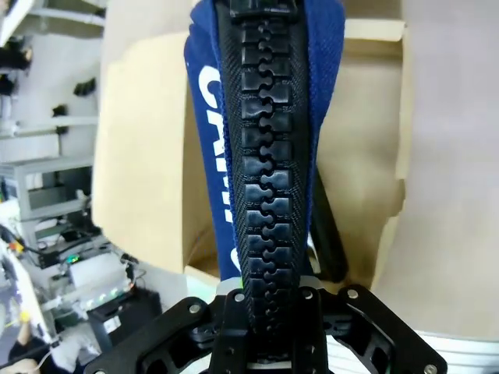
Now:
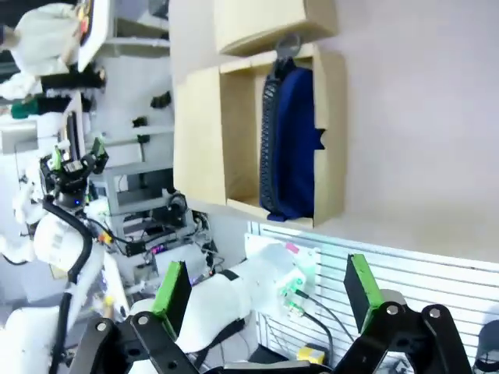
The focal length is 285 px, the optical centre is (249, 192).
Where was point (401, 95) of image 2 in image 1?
[489, 134]
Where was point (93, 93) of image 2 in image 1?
[18, 75]
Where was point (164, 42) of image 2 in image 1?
[98, 19]
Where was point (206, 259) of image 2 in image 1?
[125, 271]
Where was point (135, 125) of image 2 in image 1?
[54, 114]
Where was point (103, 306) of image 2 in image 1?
[19, 322]
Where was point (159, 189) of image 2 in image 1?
[74, 190]
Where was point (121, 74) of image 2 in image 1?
[47, 54]
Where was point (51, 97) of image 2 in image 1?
out of view
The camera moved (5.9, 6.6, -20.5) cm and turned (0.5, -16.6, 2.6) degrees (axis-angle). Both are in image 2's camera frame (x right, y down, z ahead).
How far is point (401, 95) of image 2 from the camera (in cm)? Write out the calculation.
In image 1: (489, 134)
Lens distortion: too large to triangulate
Estimated depth ~ 32.4 cm
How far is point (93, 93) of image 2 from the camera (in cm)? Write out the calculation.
In image 1: (18, 75)
Lens distortion: too large to triangulate
Estimated depth ~ 387.0 cm
